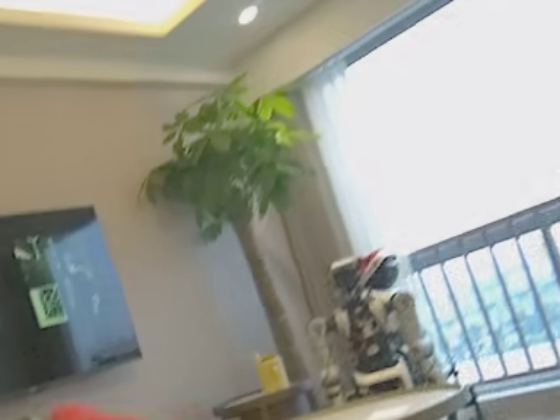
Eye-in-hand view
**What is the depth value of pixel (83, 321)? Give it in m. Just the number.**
2.96

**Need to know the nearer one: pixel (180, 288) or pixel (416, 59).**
pixel (180, 288)

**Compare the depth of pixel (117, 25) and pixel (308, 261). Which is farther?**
pixel (308, 261)

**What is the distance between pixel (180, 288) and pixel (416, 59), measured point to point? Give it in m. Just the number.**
1.79

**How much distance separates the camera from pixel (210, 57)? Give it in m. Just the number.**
4.31

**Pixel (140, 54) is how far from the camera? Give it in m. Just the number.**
3.88

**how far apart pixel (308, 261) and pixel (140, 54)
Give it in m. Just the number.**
1.49

